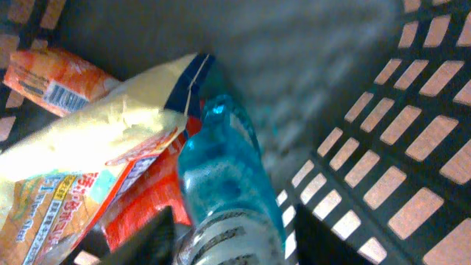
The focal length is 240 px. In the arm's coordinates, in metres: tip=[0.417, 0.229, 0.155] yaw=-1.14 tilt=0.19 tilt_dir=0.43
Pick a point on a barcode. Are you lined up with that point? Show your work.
Barcode: at (59, 96)
Where the gripper would land: (235, 132)
Error right in the picture ≈ -0.120 m
Error up in the picture ≈ 0.038 m
Picture right, in the arm's axes = (cos(yaw), sin(yaw)) = (cos(-1.14), sin(-1.14)) = (0.418, -0.909)
Picture up, in the arm's axes = (-sin(yaw), cos(yaw)) = (0.909, 0.418)
Move = error right × picture right + error up × picture up = -0.120 × (0.418, -0.909) + 0.038 × (0.909, 0.418) = (-0.016, 0.125) m
New position = tip + move = (0.417, 0.229) + (-0.016, 0.125) = (0.401, 0.354) m
Length of the move = √((-0.016)² + 0.125²) = 0.126 m
Lined up (within 0.02 m)? 0.126 ≥ 0.02, so no
